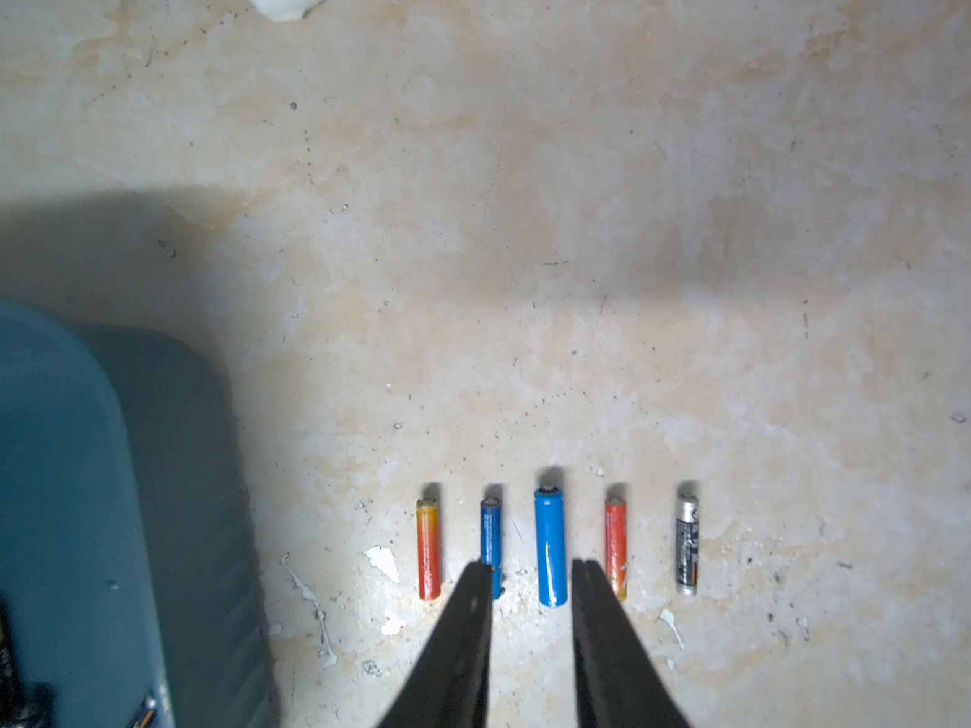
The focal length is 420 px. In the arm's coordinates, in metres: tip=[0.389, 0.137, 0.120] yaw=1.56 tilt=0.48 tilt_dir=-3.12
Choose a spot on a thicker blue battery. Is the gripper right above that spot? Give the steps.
Thicker blue battery: pixel (548, 497)
Where the gripper would land: (518, 465)
Gap right in the picture: about 0.014 m
Gap up in the picture: about -0.011 m
Picture right, in the arm's axes = (cos(yaw), sin(yaw)) = (cos(1.56), sin(1.56)) = (0.011, 1.000)
Picture up, in the arm's axes = (-sin(yaw), cos(yaw)) = (-1.000, 0.011)
Move = gap right * picture right + gap up * picture up = 0.014 * (0.011, 1.000) + (-0.011) * (-1.000, 0.011) = (0.011, 0.014) m
Goal = tip + move = (0.389, 0.137) + (0.011, 0.014) = (0.400, 0.151) m
Length of the move = sqrt(0.011^2 + 0.014^2) = 0.018 m
Lined up (within 0.02 m)? 0.018 < 0.02, so yes
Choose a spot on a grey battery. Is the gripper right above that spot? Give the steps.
Grey battery: pixel (688, 504)
Where the gripper would land: (518, 465)
Gap right in the picture: about 0.081 m
Gap up in the picture: about -0.015 m
Picture right, in the arm's axes = (cos(yaw), sin(yaw)) = (cos(1.56), sin(1.56)) = (0.011, 1.000)
Picture up, in the arm's axes = (-sin(yaw), cos(yaw)) = (-1.000, 0.011)
Move = gap right * picture right + gap up * picture up = 0.081 * (0.011, 1.000) + (-0.015) * (-1.000, 0.011) = (0.016, 0.081) m
Goal = tip + move = (0.389, 0.137) + (0.016, 0.081) = (0.405, 0.218) m
Length of the move = sqrt(0.016^2 + 0.081^2) = 0.083 m
Lined up (within 0.02 m)? 0.083 >= 0.02, so no
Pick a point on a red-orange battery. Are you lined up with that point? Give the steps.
Red-orange battery: pixel (424, 509)
Where the gripper would land: (518, 465)
Gap right in the picture: about -0.043 m
Gap up in the picture: about -0.017 m
Picture right, in the arm's axes = (cos(yaw), sin(yaw)) = (cos(1.56), sin(1.56)) = (0.011, 1.000)
Picture up, in the arm's axes = (-sin(yaw), cos(yaw)) = (-1.000, 0.011)
Move = gap right * picture right + gap up * picture up = -0.043 * (0.011, 1.000) + (-0.017) * (-1.000, 0.011) = (0.017, -0.043) m
Goal = tip + move = (0.389, 0.137) + (0.017, -0.043) = (0.406, 0.094) m
Length of the move = sqrt(0.017^2 + (-0.043)^2) = 0.046 m
Lined up (within 0.02 m)? 0.046 >= 0.02, so no
